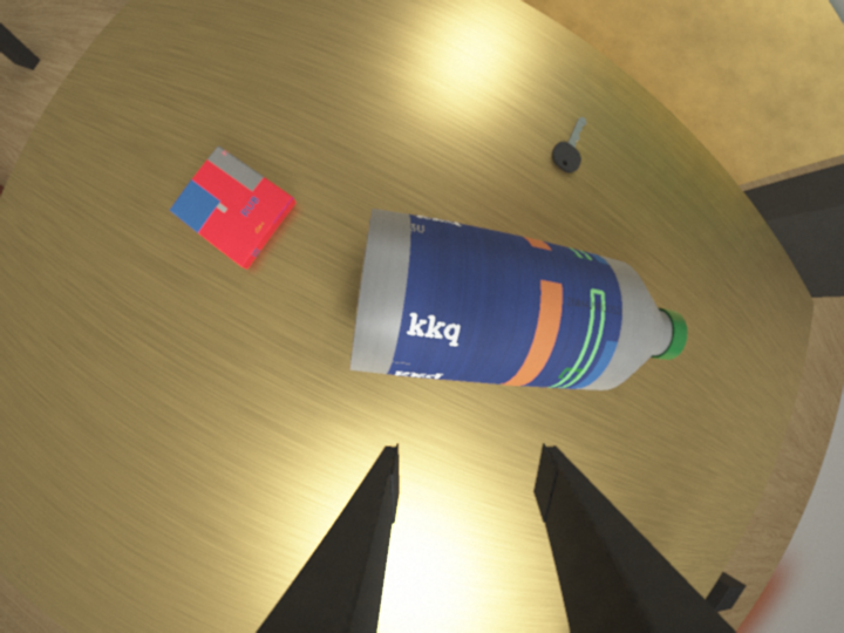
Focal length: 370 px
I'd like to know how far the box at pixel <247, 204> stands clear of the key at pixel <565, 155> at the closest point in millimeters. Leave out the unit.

158

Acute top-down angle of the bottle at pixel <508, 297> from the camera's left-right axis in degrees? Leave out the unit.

7

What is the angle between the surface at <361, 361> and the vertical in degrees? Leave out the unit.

32

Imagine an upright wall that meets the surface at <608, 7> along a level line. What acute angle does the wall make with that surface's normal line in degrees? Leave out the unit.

90

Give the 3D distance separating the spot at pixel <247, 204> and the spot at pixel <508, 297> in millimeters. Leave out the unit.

134

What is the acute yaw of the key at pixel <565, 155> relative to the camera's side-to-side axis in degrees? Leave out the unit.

61

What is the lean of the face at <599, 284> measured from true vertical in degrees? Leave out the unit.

66

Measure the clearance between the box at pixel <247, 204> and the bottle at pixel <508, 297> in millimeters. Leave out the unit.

43

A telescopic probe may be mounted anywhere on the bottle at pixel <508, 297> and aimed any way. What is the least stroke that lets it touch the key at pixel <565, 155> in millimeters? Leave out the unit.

67

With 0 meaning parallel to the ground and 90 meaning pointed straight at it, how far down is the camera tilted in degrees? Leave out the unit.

79

